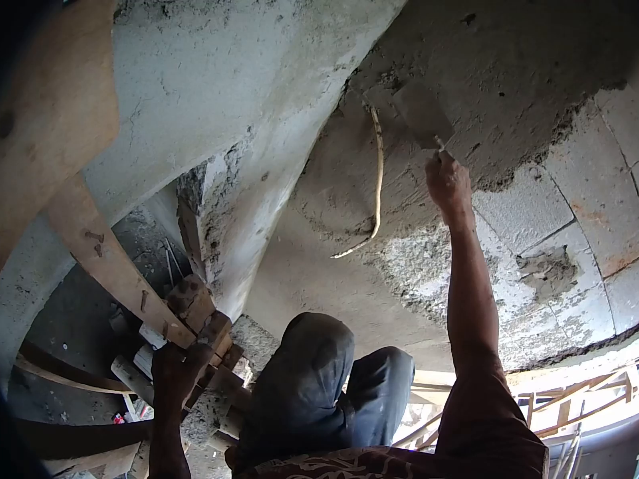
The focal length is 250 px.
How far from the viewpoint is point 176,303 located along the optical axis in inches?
11.86

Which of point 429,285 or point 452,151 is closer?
point 452,151

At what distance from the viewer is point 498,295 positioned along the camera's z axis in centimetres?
58.2

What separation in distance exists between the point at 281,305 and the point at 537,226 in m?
1.423

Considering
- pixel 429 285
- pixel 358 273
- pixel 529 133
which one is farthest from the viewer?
pixel 358 273

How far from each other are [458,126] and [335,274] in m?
0.692

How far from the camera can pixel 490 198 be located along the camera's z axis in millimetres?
449

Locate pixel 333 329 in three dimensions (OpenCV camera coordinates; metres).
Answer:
(0.020, 0.147, 0.381)

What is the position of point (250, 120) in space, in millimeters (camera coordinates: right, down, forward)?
(-102, -168, 310)

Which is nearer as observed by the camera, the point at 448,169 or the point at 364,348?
the point at 448,169

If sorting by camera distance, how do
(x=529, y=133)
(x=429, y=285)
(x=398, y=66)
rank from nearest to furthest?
1. (x=529, y=133)
2. (x=398, y=66)
3. (x=429, y=285)

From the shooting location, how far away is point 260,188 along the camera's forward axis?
543mm

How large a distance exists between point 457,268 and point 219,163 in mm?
405

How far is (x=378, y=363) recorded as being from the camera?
1.718ft

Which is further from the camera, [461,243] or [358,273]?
[358,273]

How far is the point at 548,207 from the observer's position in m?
0.363

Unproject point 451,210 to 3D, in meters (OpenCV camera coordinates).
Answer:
(0.196, -0.045, 0.328)

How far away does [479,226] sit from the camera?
51.1 cm

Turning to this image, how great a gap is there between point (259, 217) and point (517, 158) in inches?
26.43

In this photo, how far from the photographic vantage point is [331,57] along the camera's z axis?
1.054 ft

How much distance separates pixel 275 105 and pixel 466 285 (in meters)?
0.391

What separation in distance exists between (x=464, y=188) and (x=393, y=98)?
9.78 inches

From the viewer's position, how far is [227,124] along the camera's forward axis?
0.272 metres
